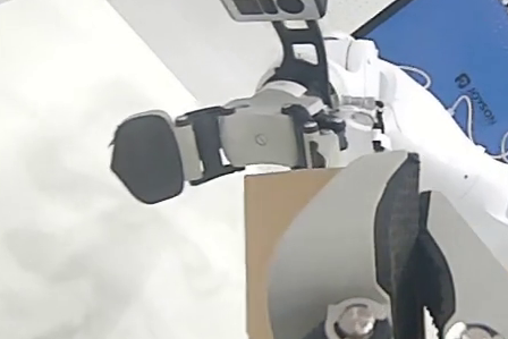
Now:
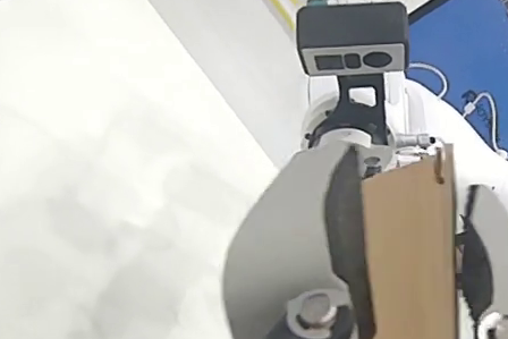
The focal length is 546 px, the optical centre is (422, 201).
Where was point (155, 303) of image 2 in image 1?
[135, 322]
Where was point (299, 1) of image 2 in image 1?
out of view
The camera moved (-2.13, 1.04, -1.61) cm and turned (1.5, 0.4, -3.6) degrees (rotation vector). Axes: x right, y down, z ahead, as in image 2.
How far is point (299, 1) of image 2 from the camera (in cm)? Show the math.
Same point in image 1: out of view, so can't triangulate
Depth by eye ~ 303.5 cm
